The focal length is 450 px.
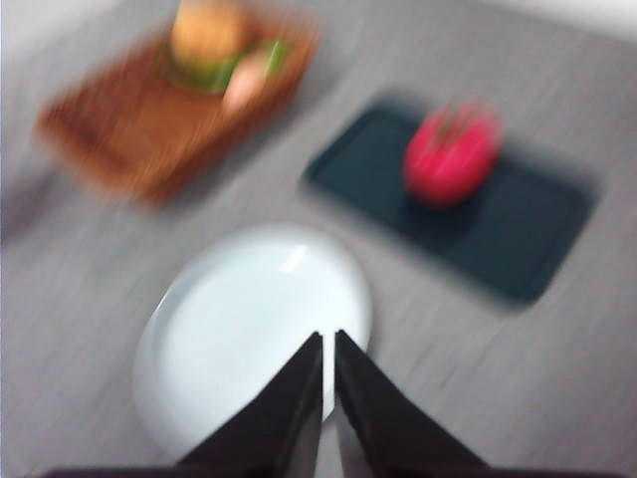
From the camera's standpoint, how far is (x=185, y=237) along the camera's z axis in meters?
0.464

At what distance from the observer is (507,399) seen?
1.121ft

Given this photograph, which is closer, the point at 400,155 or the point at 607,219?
the point at 607,219

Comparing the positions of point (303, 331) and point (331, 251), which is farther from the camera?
point (331, 251)

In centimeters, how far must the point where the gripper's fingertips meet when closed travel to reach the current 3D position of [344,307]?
27.3

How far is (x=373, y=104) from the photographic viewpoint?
56.0 cm

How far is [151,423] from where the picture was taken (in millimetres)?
355

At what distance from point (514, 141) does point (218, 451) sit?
509 mm

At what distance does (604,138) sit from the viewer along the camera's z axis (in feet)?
1.617

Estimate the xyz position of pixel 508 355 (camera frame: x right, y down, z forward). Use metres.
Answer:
(0.146, 0.094, 0.361)

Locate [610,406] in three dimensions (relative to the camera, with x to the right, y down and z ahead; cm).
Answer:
(20.9, 12.5, 33.1)

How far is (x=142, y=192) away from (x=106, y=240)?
0.070 m

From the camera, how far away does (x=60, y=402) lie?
37.3cm

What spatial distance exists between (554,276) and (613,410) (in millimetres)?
116

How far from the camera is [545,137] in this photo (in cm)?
50.2

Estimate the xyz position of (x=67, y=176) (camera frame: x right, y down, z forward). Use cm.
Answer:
(-30.6, -7.2, 53.3)

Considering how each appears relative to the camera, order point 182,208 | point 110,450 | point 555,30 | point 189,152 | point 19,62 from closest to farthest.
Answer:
1. point 110,450
2. point 189,152
3. point 182,208
4. point 555,30
5. point 19,62

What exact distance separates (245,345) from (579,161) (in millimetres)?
390

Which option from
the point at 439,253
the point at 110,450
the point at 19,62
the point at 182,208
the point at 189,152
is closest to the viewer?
the point at 110,450

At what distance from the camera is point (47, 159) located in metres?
0.554

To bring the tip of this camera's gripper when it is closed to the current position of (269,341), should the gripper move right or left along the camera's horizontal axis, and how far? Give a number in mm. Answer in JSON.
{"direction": "left", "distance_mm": 50}

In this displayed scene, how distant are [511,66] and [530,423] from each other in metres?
0.449

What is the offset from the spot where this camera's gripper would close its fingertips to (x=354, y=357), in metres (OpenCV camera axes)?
(0.006, -0.002, -0.019)

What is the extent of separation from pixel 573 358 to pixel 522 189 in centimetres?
17.6

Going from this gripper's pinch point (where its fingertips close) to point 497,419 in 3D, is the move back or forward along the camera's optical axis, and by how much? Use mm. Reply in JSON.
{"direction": "forward", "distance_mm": 211}

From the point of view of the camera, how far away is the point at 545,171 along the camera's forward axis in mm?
467

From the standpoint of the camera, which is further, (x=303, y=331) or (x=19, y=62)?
(x=19, y=62)
